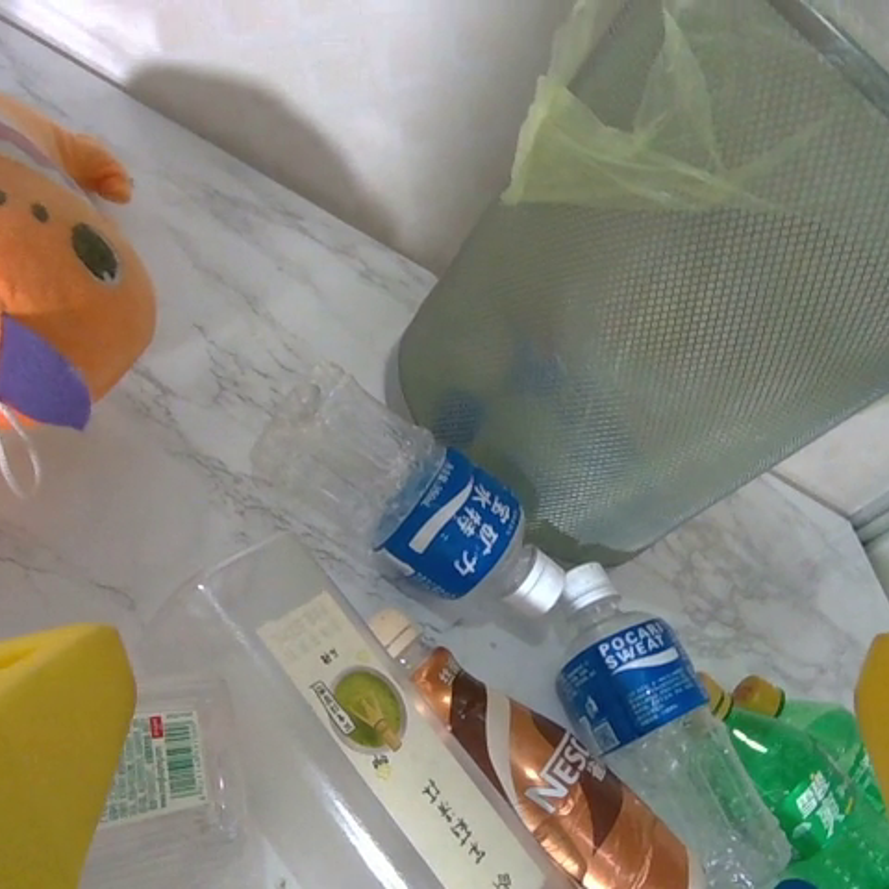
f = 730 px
Q: how much further does the gripper need to advance to be level with the Pocari Sweat bottle at pixel (638, 695)
A rough figure will do.
A: 0.17 m.
Q: So how far away from us is the blue-labelled bottle at pixel (436, 519) in this picture? A rough figure will do.
A: 0.32 m.
Q: Please state the horizontal and vertical adjustment that aligns the gripper's axis with the green-tea label at pixel (341, 712). A rough figure will do.
A: Left 0.05 m / down 0.12 m.
Q: Between the bin at pixel (730, 317) and the amber-brown bottle at pixel (526, 788), which lies closer to the gripper fingers?
A: The amber-brown bottle.
Q: Determine whether the orange plush toy at pixel (8, 260) is within 0.13 m of the end-effector fingertips.
A: No.
Q: on the wrist cam picture how far up or down is the Pocari Sweat bottle at pixel (638, 695) from where the fingers aim
A rough figure will do.
A: Down 0.19 m.
